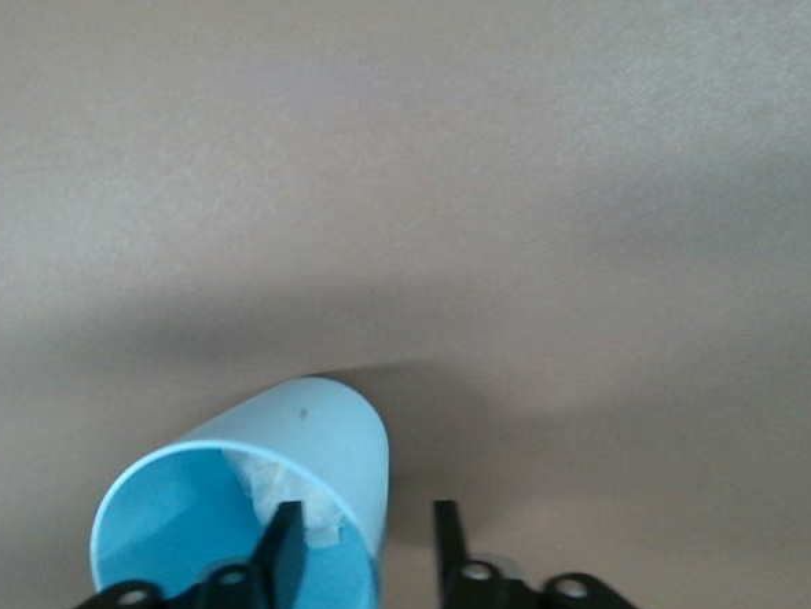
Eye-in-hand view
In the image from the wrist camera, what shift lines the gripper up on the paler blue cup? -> Left by 6.0 centimeters, up by 0.2 centimeters
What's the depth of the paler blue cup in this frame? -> About 16.6 centimeters
